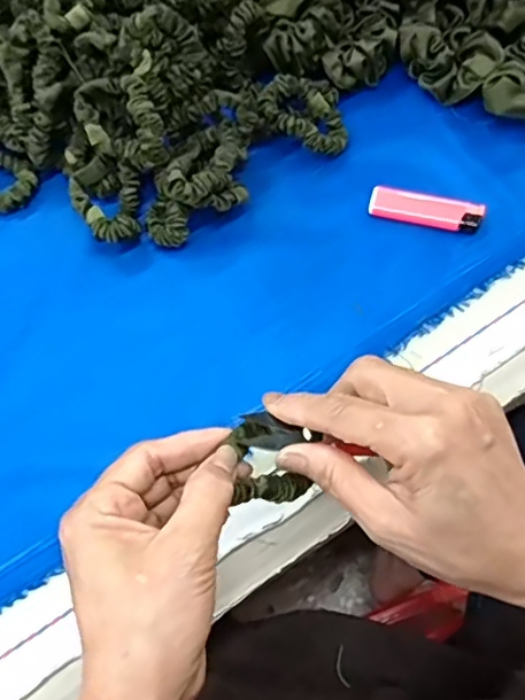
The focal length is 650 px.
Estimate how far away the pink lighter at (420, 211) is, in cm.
46.7
